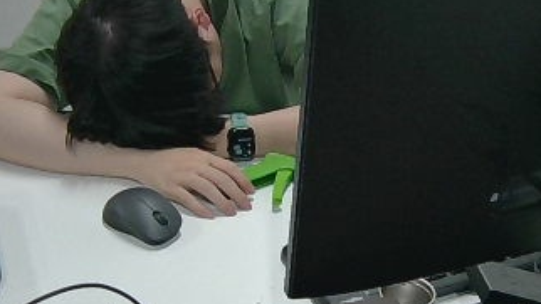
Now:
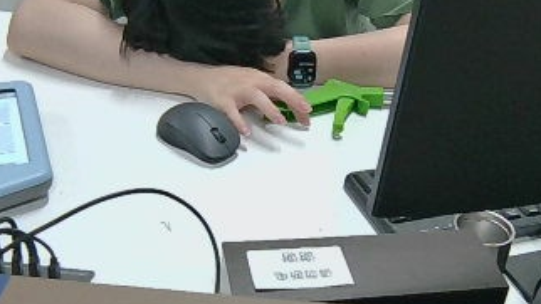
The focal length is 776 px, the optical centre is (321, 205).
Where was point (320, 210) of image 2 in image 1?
[258, 284]
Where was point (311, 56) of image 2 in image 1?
[249, 132]
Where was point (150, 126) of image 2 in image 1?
[96, 213]
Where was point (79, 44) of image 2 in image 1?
[27, 138]
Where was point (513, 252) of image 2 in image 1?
out of view
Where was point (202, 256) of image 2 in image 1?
out of view
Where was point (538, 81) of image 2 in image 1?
[424, 168]
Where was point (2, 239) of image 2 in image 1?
out of view
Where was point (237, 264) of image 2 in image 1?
out of view
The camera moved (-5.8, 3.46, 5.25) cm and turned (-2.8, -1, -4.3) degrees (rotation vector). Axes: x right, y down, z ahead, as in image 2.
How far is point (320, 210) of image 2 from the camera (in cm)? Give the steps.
Same point in image 1: (258, 284)
Lens distortion: small
Corrected for the turn = (258, 284) rotated by (2.8, 1, 4.3) degrees = (268, 241)
Shift in x = 268 - 320 = -52 px
Pixels from centre = 268 - 321 = -53 px
Depth = (focal length · move right - pixels from centre · move ahead) / shift = (776 · (-5.8) - (-53) · 5.25) / (-52) = (-4500.8 - (-278.25)) / (-52) = -4222.55 / (-52) = 81.2 cm
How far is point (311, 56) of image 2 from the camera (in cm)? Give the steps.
Same point in image 1: (249, 132)
Lens distortion: small
Corrected for the turn = (249, 132) rotated by (2.8, 1, 4.3) degrees = (269, 89)
Shift in x = 269 - 311 = -42 px
Pixels from centre = 269 - 321 = -52 px
Depth = (focal length · move right - pixels from centre · move ahead) / shift = (776 · (-5.8) - (-52) · 5.25) / (-42) = (-4500.8 - (-273)) / (-42) = -4227.8 / (-42) = 100.7 cm
